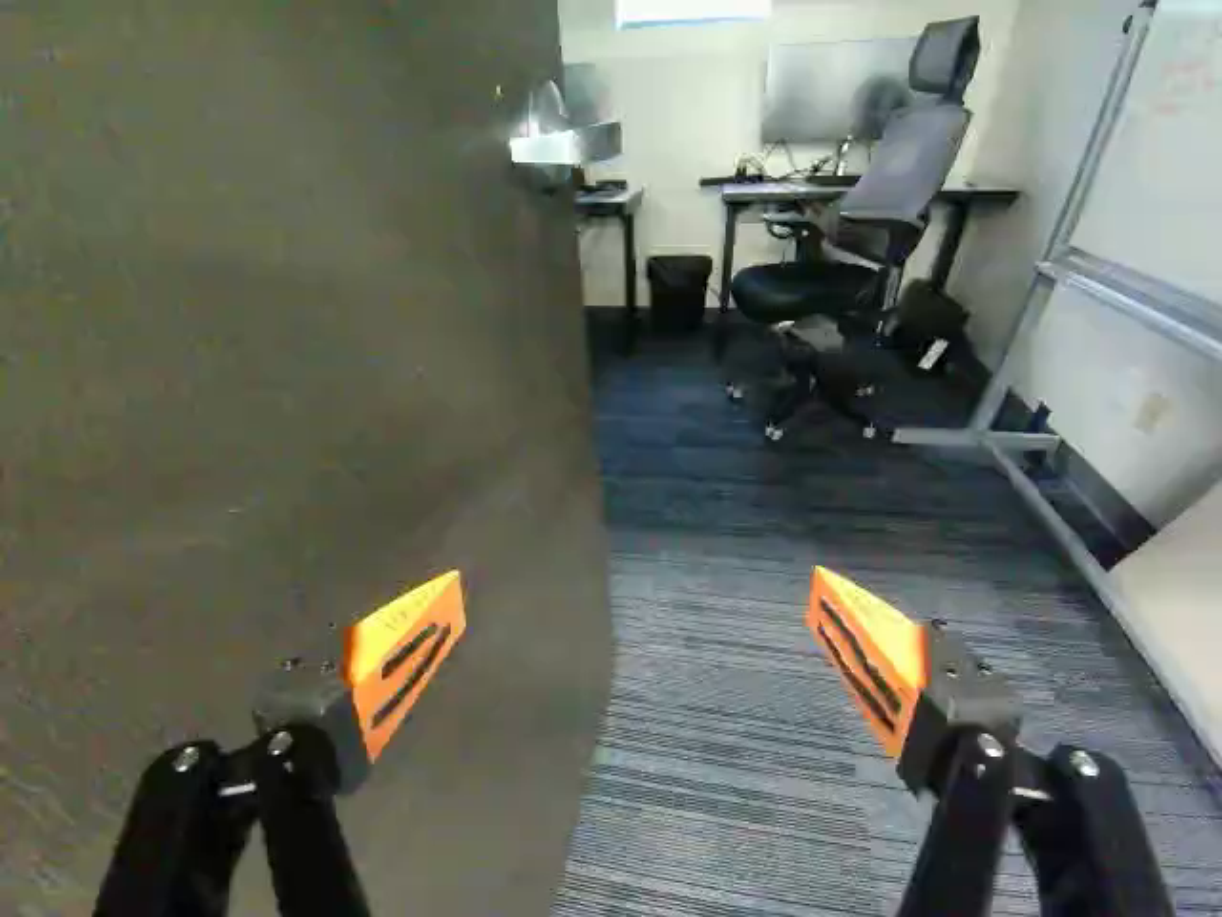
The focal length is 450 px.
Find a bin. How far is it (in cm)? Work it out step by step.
Location: (680, 293)
Edge pixels: (650, 295), (705, 295)
Size in pixels = 705 − 650 = 55 px
True size ≈ 31.8 cm
Distance from the camera = focal length × true size ÷ size in pixels = 450 × 31.8 ÷ 55 = 260.2 cm
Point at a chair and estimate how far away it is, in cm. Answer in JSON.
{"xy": [810, 293], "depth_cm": 151.2}
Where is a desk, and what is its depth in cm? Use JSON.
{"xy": [779, 193], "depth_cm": 196.6}
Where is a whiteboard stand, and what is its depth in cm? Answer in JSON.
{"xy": [1011, 444], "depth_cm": 156.6}
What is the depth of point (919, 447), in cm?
169.0
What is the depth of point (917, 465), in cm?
160.8
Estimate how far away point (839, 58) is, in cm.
191.7
